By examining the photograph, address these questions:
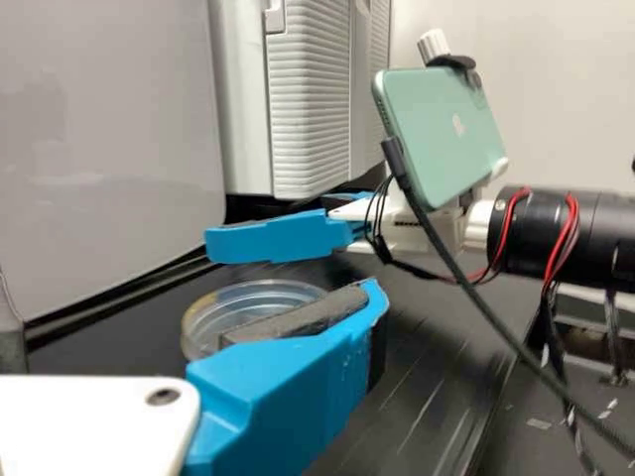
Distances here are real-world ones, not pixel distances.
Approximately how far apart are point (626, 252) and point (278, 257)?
0.23 m

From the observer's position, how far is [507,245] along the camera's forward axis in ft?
0.92

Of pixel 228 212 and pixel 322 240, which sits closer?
pixel 322 240

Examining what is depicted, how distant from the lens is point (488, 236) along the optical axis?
287mm

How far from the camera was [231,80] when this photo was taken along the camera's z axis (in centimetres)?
52.5

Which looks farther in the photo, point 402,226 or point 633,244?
point 402,226

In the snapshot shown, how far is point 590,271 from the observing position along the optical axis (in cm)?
25.5

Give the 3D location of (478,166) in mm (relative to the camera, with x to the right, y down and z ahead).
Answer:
(109, -45, 297)

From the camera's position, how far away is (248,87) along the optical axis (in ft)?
1.72

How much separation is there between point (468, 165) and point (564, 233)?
0.07m

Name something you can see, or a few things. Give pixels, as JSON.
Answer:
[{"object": "petri dish", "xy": [252, 298]}]

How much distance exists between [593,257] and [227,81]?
0.42m

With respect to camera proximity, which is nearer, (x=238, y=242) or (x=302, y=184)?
(x=238, y=242)

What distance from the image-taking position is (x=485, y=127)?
32.9 centimetres

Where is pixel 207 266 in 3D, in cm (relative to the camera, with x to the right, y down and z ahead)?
(-10.9, 3.3, 45.7)

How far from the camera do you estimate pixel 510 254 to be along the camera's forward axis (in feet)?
0.92

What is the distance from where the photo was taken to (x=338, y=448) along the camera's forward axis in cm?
20.6

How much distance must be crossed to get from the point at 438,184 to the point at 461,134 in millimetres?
68
